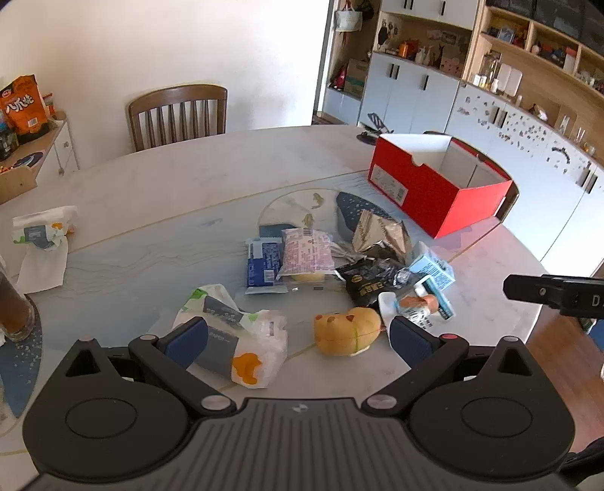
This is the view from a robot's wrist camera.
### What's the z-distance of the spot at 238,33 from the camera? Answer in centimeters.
99.4 cm

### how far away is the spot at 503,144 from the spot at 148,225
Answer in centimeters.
224.0 cm

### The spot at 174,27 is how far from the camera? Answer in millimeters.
821 mm

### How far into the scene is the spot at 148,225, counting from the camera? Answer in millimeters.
411 mm

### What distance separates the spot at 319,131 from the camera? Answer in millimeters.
781 mm

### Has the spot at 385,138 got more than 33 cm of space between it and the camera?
Yes

